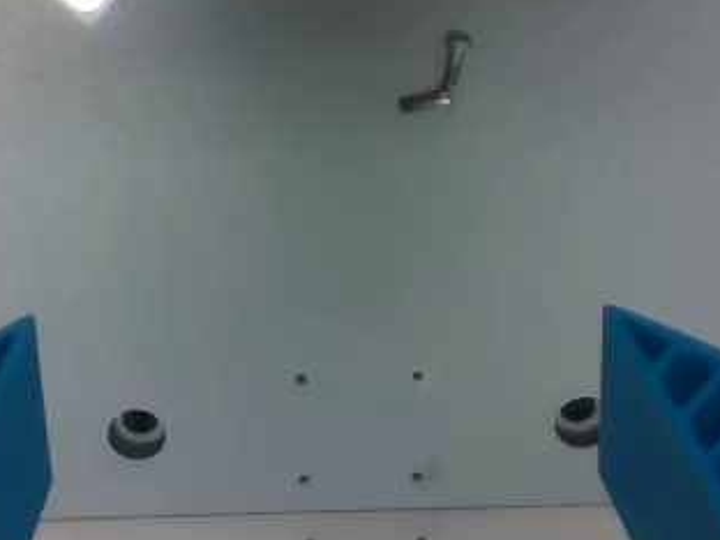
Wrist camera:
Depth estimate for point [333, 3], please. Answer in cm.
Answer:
29.7 cm
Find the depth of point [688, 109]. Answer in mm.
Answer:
311 mm
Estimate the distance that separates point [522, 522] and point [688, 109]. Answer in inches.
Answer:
4.5 in
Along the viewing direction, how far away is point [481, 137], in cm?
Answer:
31.2 cm
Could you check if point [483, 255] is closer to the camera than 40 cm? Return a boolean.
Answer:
true
